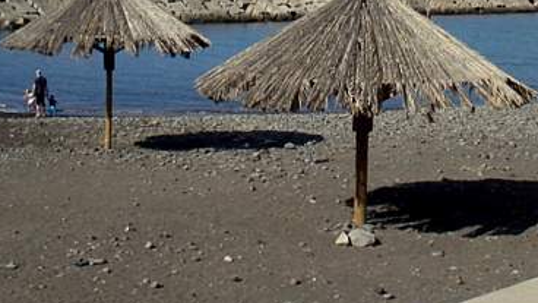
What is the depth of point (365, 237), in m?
9.992
